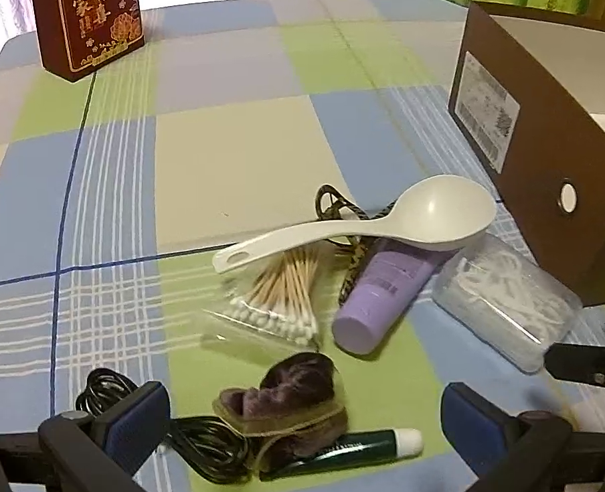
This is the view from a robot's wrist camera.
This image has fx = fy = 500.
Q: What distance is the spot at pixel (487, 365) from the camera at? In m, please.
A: Close to 0.275 m.
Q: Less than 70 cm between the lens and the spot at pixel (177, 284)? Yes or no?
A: yes
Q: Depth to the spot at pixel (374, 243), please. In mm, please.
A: About 319 mm.
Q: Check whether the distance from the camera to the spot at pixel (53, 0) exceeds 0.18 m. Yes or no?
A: yes
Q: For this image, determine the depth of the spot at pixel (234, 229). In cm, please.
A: 34.1 cm or so.
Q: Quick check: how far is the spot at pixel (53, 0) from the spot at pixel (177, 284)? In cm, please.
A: About 32.4 cm.
